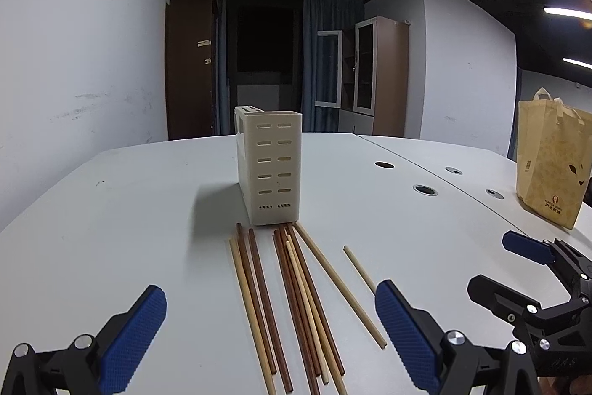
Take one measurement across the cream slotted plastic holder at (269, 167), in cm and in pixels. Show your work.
True size ≈ 15.7 cm
Edges: (268, 111), (268, 225)
Size in pixels = 225 − 111 = 114 px
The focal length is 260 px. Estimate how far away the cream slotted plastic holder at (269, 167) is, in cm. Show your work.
Distance from the camera = focal length × true size ÷ size in pixels = 260 × 15.7 ÷ 114 = 35.8 cm
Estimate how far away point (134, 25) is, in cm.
107.3
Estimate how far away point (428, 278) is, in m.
0.272
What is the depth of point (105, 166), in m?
0.699
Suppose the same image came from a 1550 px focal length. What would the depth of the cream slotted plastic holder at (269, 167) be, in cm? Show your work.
Distance from the camera = focal length × true size ÷ size in pixels = 1550 × 15.7 ÷ 114 = 213.5 cm
